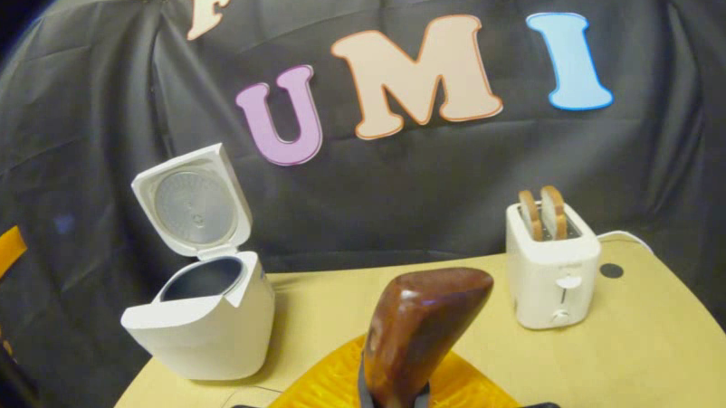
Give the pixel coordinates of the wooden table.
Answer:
[656,356]

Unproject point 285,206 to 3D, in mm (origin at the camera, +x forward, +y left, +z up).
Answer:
(834, 228, -7)

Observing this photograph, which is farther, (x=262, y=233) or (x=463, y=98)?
(x=262, y=233)

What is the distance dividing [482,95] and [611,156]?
364 mm

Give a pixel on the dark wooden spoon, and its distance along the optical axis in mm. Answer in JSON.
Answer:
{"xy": [423, 322], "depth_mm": 70}

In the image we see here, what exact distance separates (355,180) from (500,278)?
0.442 metres

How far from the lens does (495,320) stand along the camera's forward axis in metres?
0.426

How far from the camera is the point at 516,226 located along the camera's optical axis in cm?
44.3

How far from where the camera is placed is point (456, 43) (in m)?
0.564

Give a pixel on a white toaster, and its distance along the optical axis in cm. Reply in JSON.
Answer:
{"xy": [552, 275], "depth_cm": 33.0}

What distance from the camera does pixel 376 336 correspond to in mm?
81

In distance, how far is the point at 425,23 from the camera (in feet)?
1.858

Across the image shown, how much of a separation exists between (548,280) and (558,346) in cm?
13.3

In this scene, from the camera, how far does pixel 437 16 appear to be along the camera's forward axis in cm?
55.2

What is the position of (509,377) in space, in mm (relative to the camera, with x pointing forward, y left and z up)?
(304, -201, -280)

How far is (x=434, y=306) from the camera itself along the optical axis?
6.9 cm

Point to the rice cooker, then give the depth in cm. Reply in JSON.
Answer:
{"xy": [206, 326], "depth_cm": 31.7}

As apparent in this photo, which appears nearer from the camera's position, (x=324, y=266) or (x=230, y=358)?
(x=230, y=358)

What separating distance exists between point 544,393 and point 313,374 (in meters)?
0.371

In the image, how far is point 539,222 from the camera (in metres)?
0.399

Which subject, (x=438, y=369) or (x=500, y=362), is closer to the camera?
(x=438, y=369)
